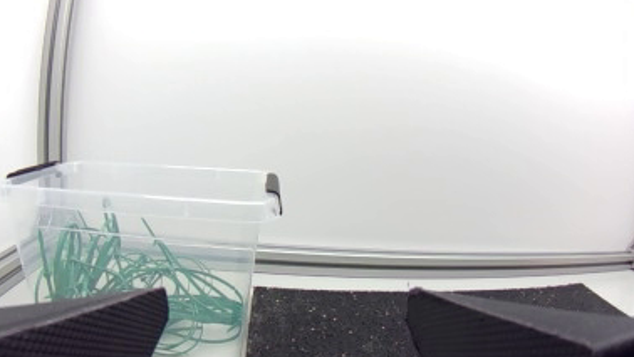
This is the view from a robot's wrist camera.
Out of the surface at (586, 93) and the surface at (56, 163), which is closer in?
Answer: the surface at (56, 163)
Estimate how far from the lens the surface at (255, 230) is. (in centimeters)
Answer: 30.1 centimeters
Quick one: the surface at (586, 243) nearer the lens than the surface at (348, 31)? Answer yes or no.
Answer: no
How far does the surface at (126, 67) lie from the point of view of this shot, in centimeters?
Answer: 56.0 centimeters
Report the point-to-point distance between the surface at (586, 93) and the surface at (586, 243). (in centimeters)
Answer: 34.3 centimeters
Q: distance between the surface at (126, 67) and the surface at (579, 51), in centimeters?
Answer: 89.1 centimeters
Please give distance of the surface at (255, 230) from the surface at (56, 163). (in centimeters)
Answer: 29.8 centimeters
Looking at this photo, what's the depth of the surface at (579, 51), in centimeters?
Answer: 64.4 centimeters
